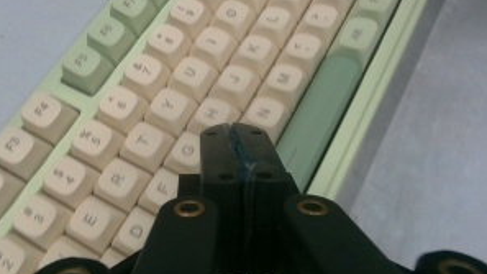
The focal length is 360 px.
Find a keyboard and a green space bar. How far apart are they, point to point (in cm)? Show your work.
Keyboard: pixel (271, 54), depth ~ 15.8 cm
Green space bar: pixel (312, 128), depth ~ 14.1 cm
Offset in the image plane ~ 3.8 cm
Depth offset = 15.8 - 14.1 = 1.7 cm
Straight-line distance = sqrt(offset in the image plane**2 + depth offset**2) = sqrt(3.8**2 + 1.7**2) = 4.2 cm
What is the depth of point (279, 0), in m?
0.17
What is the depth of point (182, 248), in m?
0.07
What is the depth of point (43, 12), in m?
0.23
